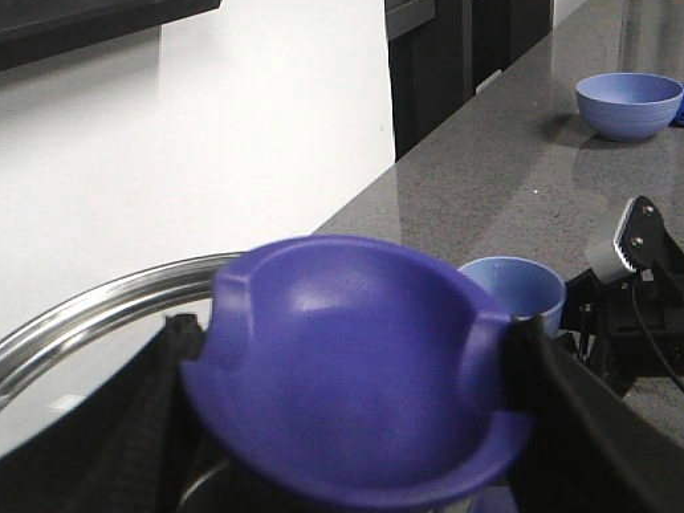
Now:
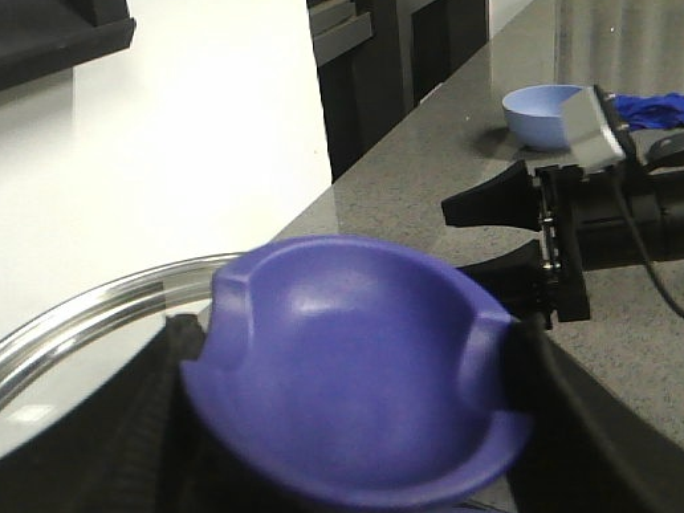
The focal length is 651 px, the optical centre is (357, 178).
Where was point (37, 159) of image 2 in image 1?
[124, 115]
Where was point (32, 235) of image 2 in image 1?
[115, 189]
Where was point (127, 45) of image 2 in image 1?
[217, 6]
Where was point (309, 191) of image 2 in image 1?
[374, 168]
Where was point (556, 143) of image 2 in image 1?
[630, 133]
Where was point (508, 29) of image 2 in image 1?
[574, 17]
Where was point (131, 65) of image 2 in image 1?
[215, 27]
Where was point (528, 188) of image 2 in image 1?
moved
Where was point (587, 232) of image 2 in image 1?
moved
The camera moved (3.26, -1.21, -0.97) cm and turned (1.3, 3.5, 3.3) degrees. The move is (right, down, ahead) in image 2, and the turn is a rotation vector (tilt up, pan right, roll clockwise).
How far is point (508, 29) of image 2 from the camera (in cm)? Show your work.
Same point in image 1: (574, 17)
Lens distortion: small
With the camera's turn undone = (574, 17) rotated by (-1.3, -3.5, -3.3) degrees = (521, 24)
Parallax in x = 521 - 508 = 13 px
Pixels from centre = 521 - 357 = 164 px
Depth = (focal length * move right - pixels from centre * move ahead) / parallax = (651 * 3.26 - 164 * (-0.97)) / 13 = (2122.26 - (-159.08)) / 13 = 2281.34 / 13 = 175.5 cm
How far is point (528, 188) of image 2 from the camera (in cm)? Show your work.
Same point in image 1: it moved, so can't triangulate
Estimated depth ~ 47.6 cm
